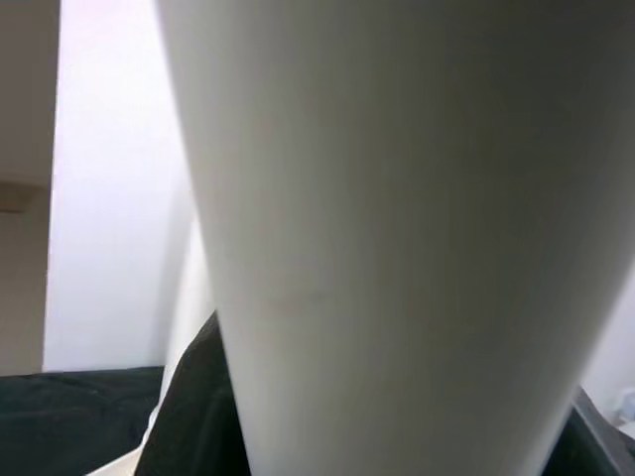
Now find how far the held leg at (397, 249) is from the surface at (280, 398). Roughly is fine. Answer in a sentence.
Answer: A straight line from the surface at (280, 398) to the held leg at (397, 249) would be 3 cm long.
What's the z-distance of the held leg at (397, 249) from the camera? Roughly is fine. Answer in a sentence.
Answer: From the lens, the held leg at (397, 249) is about 5 cm away.
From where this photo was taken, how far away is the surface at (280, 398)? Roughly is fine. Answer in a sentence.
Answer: From where the picture was taken, the surface at (280, 398) is about 6 cm away.
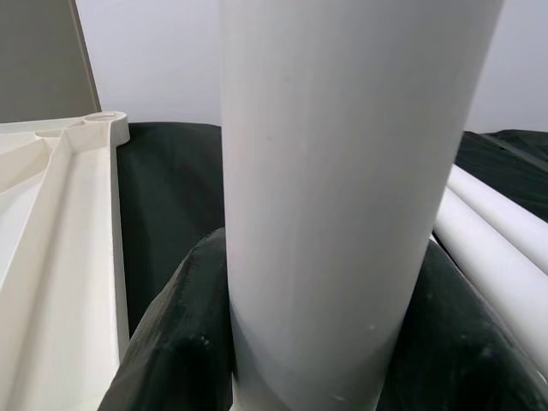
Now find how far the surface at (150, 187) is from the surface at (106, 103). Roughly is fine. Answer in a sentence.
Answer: A straight line from the surface at (106, 103) to the surface at (150, 187) would be 20 cm long.
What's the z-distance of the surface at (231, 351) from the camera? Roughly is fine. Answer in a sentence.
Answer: From the lens, the surface at (231, 351) is about 6 cm away.
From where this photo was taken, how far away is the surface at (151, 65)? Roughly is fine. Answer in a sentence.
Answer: From where the picture was taken, the surface at (151, 65) is about 44 cm away.
